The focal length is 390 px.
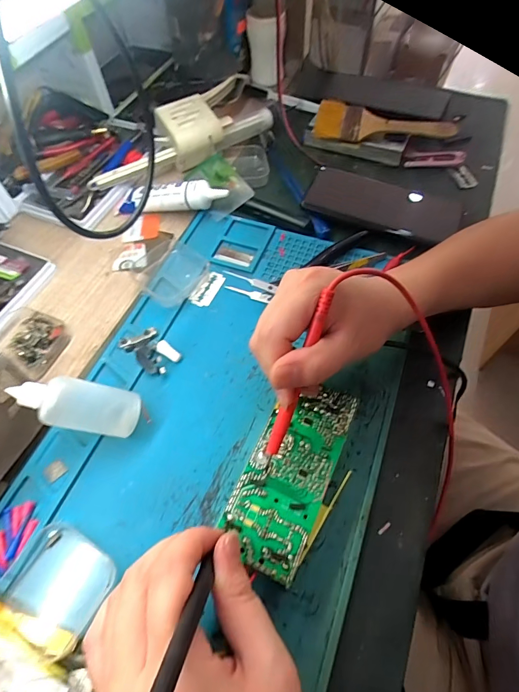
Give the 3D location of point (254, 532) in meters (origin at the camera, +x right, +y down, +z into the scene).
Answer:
(-0.003, 0.120, 0.249)

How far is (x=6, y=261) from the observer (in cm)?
40.7

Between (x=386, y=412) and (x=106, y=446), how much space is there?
22.2cm

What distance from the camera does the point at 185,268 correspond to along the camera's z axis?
389mm

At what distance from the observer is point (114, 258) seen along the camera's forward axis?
1.359 feet

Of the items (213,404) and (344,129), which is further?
(344,129)

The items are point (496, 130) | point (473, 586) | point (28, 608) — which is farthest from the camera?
point (496, 130)

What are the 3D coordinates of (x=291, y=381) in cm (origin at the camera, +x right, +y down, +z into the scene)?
(1.9, 2.0, 22.4)

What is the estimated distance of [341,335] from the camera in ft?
0.770

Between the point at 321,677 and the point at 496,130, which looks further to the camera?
the point at 496,130

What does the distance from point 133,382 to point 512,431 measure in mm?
1224

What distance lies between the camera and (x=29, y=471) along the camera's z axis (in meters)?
0.292

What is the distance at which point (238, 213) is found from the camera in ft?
1.405

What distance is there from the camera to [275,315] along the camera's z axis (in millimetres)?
231

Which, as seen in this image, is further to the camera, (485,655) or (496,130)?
(496,130)

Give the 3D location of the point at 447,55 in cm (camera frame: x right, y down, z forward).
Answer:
(68.6, -105.8, 141.2)

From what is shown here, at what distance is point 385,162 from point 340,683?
1.618 ft

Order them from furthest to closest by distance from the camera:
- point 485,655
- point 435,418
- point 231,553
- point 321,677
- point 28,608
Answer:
point 485,655 → point 435,418 → point 28,608 → point 321,677 → point 231,553

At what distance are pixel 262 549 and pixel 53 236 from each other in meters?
0.391

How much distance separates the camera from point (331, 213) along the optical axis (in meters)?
0.407

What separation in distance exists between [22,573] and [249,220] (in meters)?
0.364

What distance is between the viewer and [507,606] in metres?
0.361

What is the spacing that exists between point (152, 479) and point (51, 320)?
183mm
